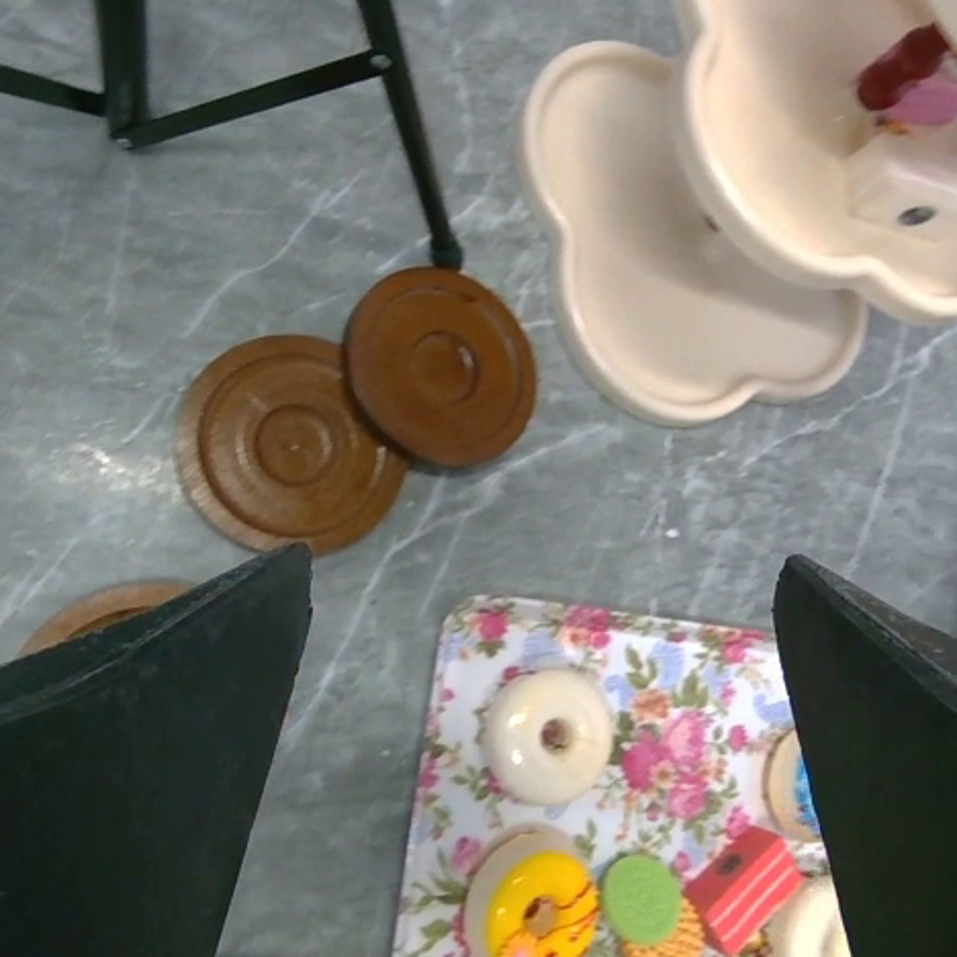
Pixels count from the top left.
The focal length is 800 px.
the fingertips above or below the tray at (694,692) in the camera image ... above
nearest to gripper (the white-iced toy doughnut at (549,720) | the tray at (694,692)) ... white-iced toy doughnut
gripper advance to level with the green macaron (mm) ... 20
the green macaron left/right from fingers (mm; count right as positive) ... +43
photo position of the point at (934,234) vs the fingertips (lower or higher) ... higher
